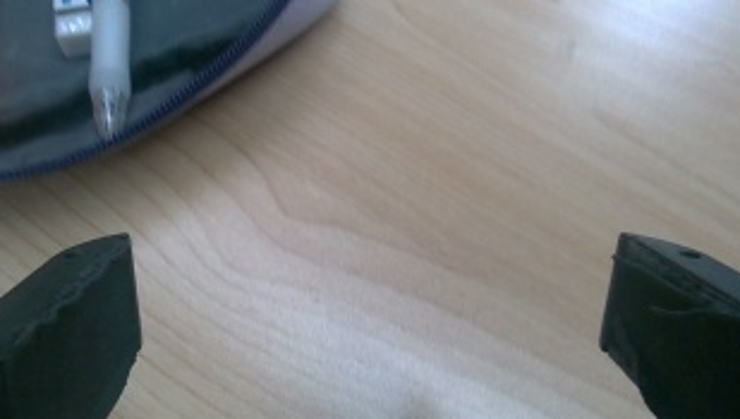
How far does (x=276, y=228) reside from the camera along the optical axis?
162mm

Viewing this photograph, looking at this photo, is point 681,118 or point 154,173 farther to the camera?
point 681,118

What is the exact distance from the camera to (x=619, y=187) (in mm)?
194

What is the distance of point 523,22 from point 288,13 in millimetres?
109

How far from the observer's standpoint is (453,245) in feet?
0.557

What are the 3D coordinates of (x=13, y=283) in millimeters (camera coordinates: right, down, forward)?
(-102, 21, 138)

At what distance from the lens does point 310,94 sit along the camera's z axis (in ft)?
0.627

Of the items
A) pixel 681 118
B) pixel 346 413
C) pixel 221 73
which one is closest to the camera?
pixel 346 413

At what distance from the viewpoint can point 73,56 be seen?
0.558 feet

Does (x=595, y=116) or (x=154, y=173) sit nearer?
(x=154, y=173)

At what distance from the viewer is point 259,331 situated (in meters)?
0.145

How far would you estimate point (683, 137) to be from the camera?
0.211m

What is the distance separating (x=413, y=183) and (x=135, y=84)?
0.321 ft

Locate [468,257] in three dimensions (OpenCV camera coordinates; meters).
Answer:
(0.031, 0.015, 0.168)

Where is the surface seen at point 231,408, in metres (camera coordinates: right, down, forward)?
(-0.037, 0.053, 0.134)

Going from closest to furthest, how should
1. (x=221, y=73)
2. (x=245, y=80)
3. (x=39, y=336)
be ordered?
(x=39, y=336), (x=221, y=73), (x=245, y=80)

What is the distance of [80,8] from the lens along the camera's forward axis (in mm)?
169

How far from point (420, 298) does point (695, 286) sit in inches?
3.50

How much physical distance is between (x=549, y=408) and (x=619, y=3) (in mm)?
189

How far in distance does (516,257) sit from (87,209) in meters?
0.136

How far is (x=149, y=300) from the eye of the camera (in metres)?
0.144
